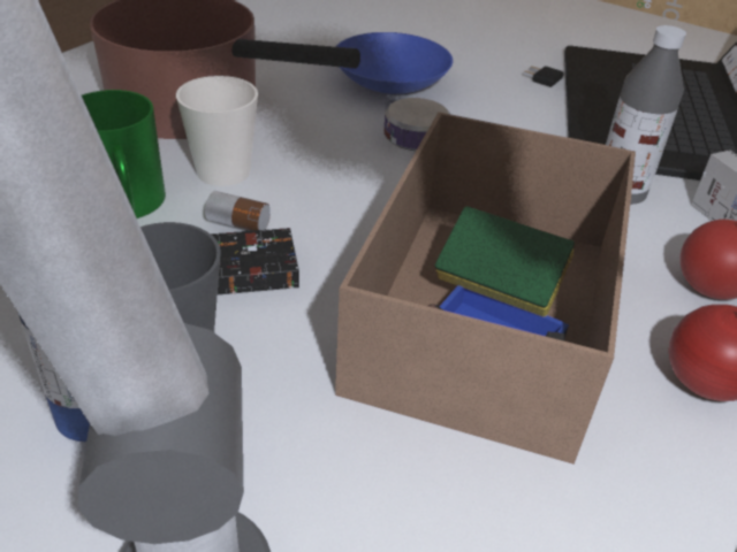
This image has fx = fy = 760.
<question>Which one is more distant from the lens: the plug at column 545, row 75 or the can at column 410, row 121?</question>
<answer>The plug</answer>
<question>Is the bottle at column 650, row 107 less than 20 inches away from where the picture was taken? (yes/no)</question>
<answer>No</answer>
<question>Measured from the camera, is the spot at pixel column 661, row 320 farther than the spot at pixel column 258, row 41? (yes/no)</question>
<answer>No</answer>
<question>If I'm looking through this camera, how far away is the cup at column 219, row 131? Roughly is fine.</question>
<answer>32 inches</answer>
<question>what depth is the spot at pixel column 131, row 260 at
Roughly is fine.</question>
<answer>12 inches</answer>
